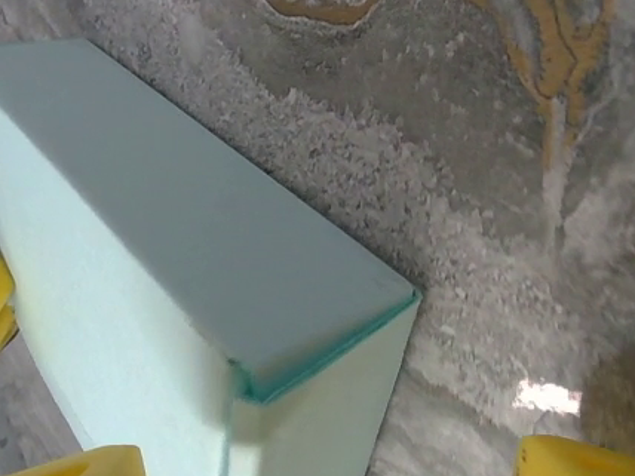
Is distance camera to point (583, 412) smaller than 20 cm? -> Yes
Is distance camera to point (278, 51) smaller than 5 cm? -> No
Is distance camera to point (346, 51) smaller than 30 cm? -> Yes
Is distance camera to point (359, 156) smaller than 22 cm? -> Yes
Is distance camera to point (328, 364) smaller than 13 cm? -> Yes
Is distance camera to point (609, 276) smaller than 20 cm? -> Yes
